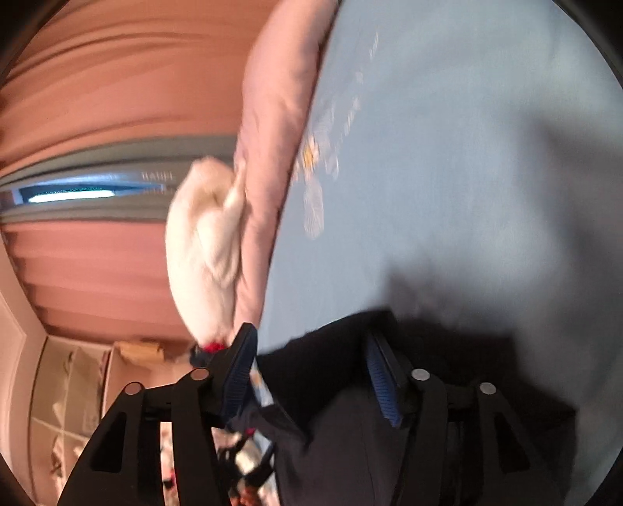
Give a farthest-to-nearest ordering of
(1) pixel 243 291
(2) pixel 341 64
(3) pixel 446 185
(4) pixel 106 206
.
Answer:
(4) pixel 106 206
(1) pixel 243 291
(2) pixel 341 64
(3) pixel 446 185

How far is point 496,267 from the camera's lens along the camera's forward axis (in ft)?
0.25

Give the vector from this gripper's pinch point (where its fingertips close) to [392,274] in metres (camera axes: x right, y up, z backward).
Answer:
(0.050, 0.030, -0.014)

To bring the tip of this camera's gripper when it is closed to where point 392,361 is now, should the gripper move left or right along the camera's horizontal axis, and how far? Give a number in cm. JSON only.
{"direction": "right", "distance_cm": 3.0}

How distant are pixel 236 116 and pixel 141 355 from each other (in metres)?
1.49

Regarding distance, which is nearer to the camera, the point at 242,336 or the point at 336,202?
the point at 242,336

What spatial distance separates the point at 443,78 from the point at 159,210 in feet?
3.69

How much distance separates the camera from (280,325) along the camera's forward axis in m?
0.38

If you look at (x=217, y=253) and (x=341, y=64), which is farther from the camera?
(x=217, y=253)

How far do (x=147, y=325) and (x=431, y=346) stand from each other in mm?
1606

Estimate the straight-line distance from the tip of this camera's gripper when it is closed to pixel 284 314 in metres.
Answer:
0.24

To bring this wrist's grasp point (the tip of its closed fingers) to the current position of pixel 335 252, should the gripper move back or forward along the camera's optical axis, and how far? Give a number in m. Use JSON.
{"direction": "forward", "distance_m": 0.086}

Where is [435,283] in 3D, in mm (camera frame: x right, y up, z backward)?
(63, -9, -110)

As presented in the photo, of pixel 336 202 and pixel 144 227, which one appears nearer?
pixel 336 202

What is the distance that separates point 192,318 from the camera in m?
0.57

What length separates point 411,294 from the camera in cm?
12.7

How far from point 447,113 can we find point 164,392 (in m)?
0.17

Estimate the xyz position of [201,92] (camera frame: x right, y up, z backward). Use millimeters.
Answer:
(-415, 660, -677)

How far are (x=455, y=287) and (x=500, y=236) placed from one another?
3.3cm

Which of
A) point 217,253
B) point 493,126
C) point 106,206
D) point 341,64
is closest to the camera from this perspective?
point 493,126

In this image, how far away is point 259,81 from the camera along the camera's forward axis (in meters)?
0.31

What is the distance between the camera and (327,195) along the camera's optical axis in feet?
0.75

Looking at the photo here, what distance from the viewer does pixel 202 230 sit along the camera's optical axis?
0.39 m

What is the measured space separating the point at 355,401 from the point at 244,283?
39.0cm

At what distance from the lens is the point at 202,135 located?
0.79m

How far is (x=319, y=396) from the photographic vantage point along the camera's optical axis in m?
0.12

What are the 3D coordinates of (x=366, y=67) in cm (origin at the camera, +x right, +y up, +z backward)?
(4.8, 16.8, -15.0)
